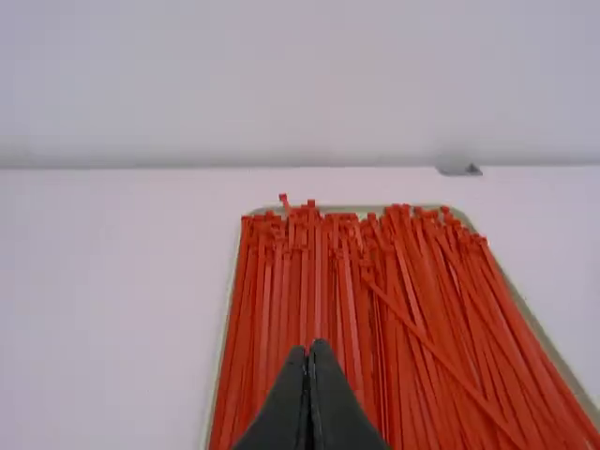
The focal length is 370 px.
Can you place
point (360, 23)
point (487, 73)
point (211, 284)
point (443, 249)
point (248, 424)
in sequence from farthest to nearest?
1. point (487, 73)
2. point (360, 23)
3. point (443, 249)
4. point (211, 284)
5. point (248, 424)

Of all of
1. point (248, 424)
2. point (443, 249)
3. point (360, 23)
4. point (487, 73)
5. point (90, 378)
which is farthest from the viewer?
point (487, 73)

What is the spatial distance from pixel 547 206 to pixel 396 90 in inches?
10.03

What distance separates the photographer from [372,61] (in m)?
0.495

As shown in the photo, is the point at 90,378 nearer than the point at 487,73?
Yes

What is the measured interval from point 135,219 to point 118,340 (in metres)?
0.178

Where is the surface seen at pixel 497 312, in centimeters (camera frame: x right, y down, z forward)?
(16.4, 7.3, 31.6)

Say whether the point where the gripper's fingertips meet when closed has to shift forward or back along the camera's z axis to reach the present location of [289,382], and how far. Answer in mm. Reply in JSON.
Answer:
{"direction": "back", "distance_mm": 25}

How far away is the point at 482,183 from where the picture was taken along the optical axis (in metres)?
0.521

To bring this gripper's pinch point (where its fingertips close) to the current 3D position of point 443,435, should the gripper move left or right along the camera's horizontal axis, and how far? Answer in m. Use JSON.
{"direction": "right", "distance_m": 0.087}

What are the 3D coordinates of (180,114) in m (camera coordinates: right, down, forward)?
(-0.184, -0.164, 0.525)

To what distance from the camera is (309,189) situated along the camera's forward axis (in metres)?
0.497

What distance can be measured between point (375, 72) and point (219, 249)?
0.323 meters

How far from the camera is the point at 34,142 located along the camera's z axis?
0.536 meters

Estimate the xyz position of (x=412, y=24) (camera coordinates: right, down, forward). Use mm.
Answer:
(135, -265, 471)

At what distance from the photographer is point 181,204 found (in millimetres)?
462

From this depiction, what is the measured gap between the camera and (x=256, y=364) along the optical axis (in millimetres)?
276

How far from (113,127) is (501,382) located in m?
0.563

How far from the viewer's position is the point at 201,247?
395 mm

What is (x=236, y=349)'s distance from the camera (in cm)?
28.8

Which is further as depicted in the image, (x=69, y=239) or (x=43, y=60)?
(x=43, y=60)

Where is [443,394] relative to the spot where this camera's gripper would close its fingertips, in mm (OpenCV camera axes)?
(95, 82, 160)

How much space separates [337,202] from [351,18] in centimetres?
23.6

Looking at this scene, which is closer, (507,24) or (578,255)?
(578,255)

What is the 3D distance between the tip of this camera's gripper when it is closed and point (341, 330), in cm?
21.2

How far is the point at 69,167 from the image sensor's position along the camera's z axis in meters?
0.559

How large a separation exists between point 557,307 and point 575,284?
0.047m
